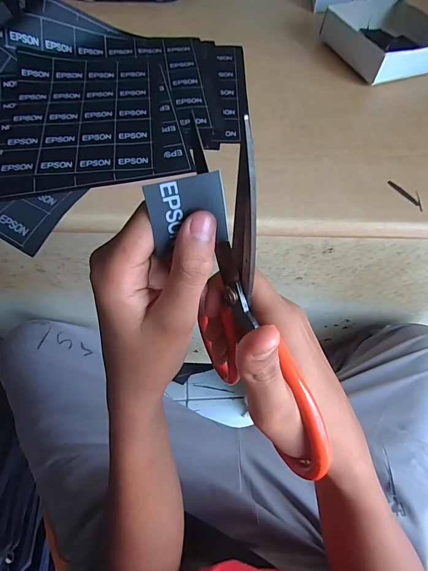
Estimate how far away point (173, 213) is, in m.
0.169
